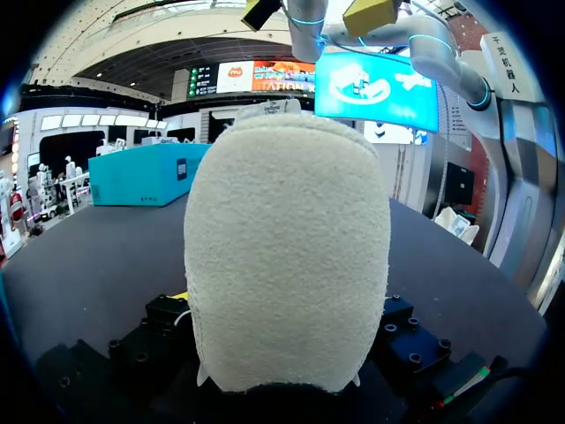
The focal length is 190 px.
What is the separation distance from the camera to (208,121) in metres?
5.430

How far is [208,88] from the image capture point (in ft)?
15.278

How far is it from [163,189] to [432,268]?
1.659 ft

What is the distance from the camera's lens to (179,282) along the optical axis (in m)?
0.153

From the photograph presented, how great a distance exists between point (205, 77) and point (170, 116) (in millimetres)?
1855

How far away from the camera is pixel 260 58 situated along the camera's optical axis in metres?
4.057

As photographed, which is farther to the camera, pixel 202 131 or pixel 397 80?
pixel 202 131

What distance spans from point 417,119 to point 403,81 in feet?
1.081

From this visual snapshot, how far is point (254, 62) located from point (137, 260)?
624.5 cm

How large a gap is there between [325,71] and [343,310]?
5.762 feet

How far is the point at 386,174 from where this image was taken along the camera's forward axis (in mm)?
3556

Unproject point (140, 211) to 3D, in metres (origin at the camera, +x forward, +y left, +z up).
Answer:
(0.318, 0.299, 0.011)

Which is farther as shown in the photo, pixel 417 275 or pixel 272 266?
pixel 417 275

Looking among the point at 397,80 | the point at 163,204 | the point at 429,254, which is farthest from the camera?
the point at 397,80

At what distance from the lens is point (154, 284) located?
14.1 centimetres

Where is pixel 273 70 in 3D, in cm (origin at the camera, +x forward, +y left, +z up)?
(433.4, 22.5, 438.1)

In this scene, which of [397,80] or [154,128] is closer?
[397,80]

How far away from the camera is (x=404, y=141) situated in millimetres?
2807

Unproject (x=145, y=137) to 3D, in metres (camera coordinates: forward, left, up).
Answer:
(4.952, 4.862, 2.842)

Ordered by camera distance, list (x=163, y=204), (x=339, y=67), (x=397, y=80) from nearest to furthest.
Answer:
(x=163, y=204)
(x=397, y=80)
(x=339, y=67)

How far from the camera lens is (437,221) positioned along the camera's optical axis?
3.543 feet

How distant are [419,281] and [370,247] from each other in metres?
0.187

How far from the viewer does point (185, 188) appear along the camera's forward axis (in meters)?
0.459
